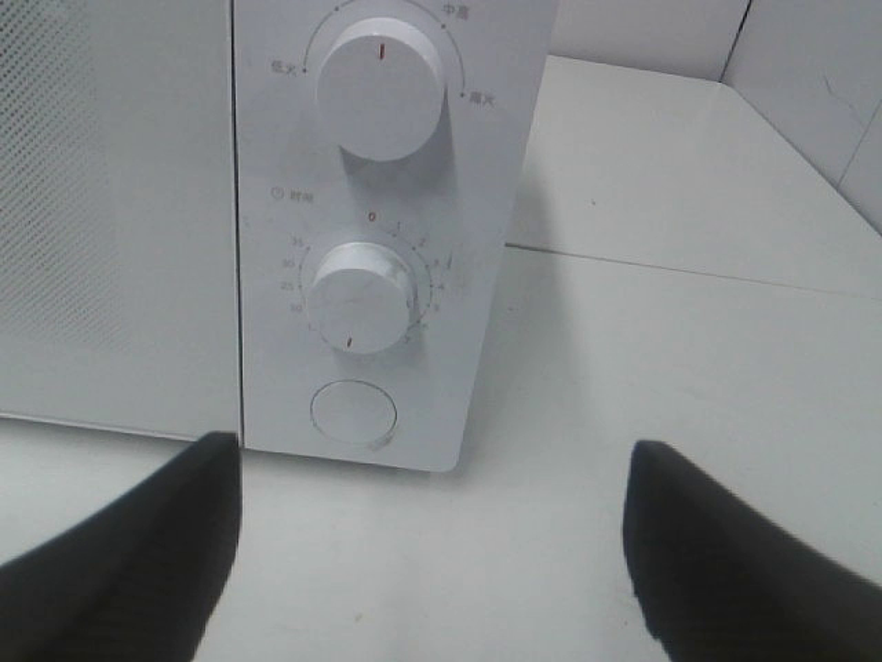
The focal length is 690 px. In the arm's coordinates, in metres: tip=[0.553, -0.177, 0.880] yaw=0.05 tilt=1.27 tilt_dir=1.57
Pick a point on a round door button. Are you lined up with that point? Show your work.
Round door button: at (354, 411)
Spot straight below the gripper: below the image
Offset right in the image: about -0.014 m
Offset up in the image: about 0.118 m
Image right, in the arm's axes = (cos(yaw), sin(yaw)) = (cos(0.05), sin(0.05)) = (0.999, 0.050)
Image up, in the arm's axes = (-sin(yaw), cos(yaw)) = (-0.050, 0.999)
Move = offset right * image right + offset up * image up = -0.014 * (0.999, 0.050) + 0.118 * (-0.050, 0.999) = (-0.020, 0.117) m
Target = tip + move = (0.553, -0.177) + (-0.020, 0.117) = (0.533, -0.060) m
Distance to move = sqrt((-0.020)^2 + 0.117^2) = 0.119 m
Lined up (within 0.02 m)? 0.119 >= 0.02, so no
